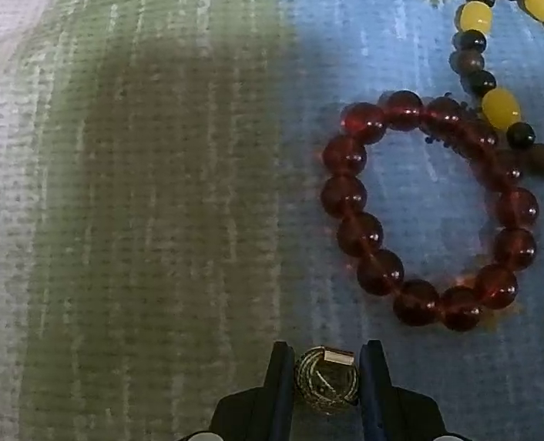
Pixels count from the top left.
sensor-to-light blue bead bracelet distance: Not in this picture.
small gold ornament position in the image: (325,390)
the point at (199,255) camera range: 5.4 inches.
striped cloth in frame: YES.
